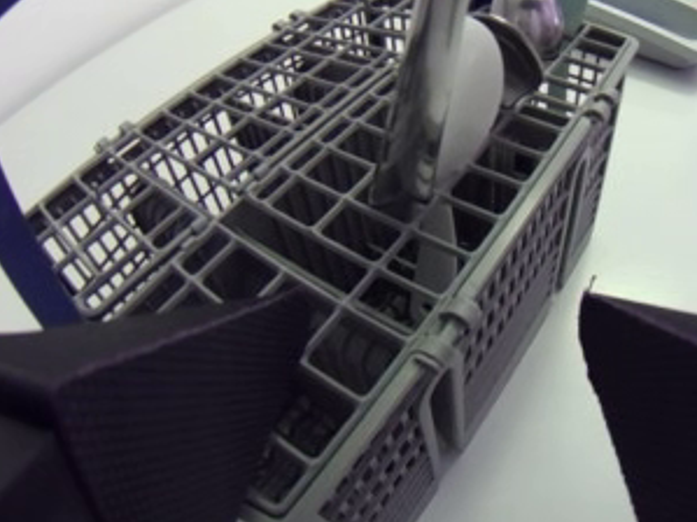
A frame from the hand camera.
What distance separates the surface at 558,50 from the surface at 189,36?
Roughly 458 mm.
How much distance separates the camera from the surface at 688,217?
Roughly 261 mm.
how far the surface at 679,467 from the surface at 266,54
Roughly 210 mm.
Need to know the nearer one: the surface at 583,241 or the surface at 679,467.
The surface at 679,467.
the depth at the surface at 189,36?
Roughly 523 mm.
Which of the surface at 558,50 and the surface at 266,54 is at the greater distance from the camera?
The surface at 266,54.
